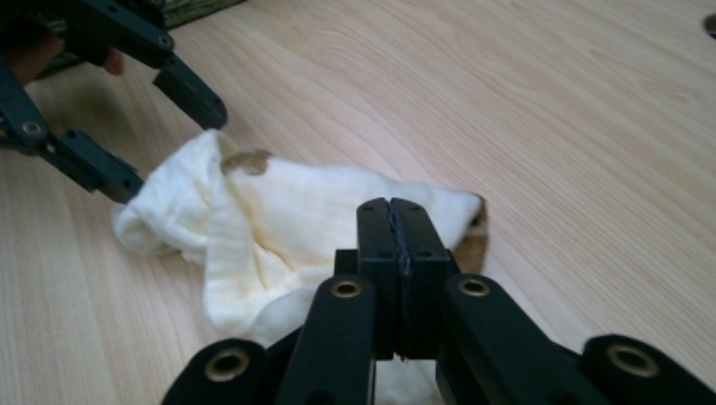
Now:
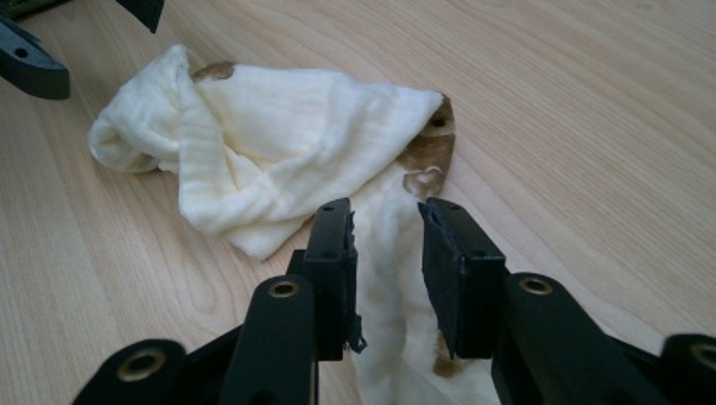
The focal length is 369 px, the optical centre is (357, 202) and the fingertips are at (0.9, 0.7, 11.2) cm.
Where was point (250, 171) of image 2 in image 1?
[278, 269]
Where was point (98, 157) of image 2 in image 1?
[121, 242]
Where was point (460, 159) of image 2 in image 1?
[493, 260]
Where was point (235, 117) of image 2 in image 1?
[266, 214]
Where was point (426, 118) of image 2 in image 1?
[463, 226]
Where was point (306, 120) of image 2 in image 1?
[340, 224]
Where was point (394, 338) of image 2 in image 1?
out of view
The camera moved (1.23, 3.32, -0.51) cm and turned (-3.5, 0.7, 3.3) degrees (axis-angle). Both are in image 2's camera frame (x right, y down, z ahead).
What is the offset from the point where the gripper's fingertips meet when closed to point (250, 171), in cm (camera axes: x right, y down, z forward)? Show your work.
In image 1: (278, 269)
Lens distortion: small
Corrected for the turn = (278, 269) rotated by (3.5, -0.7, -3.3) degrees = (277, 251)
Parallax in y = 251 - 171 = 80 px
Pixels from centre = 251 - 202 = 49 px
Depth = (focal length · move down - pixels from centre · move ahead) / parallax = (369 · 3.32 - 49 · (-0.51)) / 80 = (1225.08 - (-24.99)) / 80 = 1250.07 / 80 = 15.6 cm
Right of the camera = (x - centre x) · depth / focal length = (250 - 357) · 15.6 / 369 = -4.5 cm
Down from the camera = (y - centre y) · depth / focal length = (171 - 202) · 15.6 / 369 = -1.3 cm
From the fingertips = (right, down, depth) - fingertips = (-4.5, -1.3, 15.6) - (0.9, 0.7, 11.2) = (-5.4, -2.0, 4.4) cm
Is that point where the fingertips would close? no
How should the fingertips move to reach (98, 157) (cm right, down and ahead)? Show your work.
In image 1: (121, 242)
Lens distortion: small
Corrected for the turn = (121, 242) rotated by (3.5, -0.7, -3.3) degrees = (118, 233)
Parallax in y = 233 - 157 = 76 px
Pixels from centre = 233 - 202 = 31 px
Depth = (focal length · move down - pixels from centre · move ahead) / parallax = (369 · 3.32 - 31 · (-0.51)) / 76 = (1225.08 - (-15.81)) / 76 = 1240.89 / 76 = 16.3 cm
Right of the camera = (x - centre x) · depth / focal length = (98 - 357) · 16.3 / 369 = -11.4 cm
Down from the camera = (y - centre y) · depth / focal length = (157 - 202) · 16.3 / 369 = -2.0 cm
From the fingertips = (right, down, depth) - fingertips = (-11.4, -2.0, 16.3) - (0.9, 0.7, 11.2) = (-12.3, -2.7, 5.1) cm
Is that point where the fingertips would close? no
